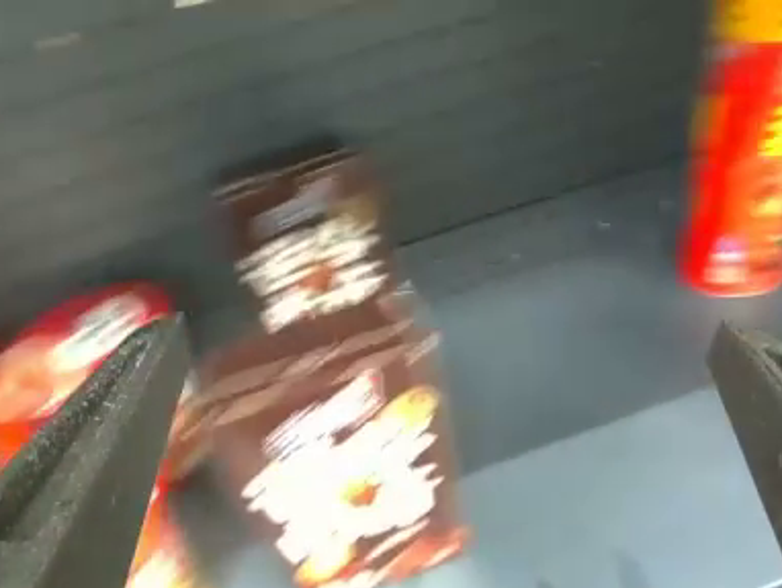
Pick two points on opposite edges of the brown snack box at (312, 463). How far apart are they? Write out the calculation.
Physical span ≈ 9.2 cm
Endpoints: (229, 490), (445, 421)
Span in pixels = sqrt((445 - 229)^2 + (490 - 421)^2) = 227 px
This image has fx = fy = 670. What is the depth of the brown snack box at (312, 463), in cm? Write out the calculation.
Distance = focal length * physical span / span in pixels = 670 * 9.2 / 227 = 27.2 cm
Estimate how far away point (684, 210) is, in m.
0.536
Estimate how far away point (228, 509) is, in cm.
40.9
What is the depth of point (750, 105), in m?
0.377
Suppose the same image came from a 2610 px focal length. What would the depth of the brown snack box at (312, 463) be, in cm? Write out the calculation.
Distance = focal length * physical span / span in pixels = 2610 * 9.2 / 227 = 105.8 cm
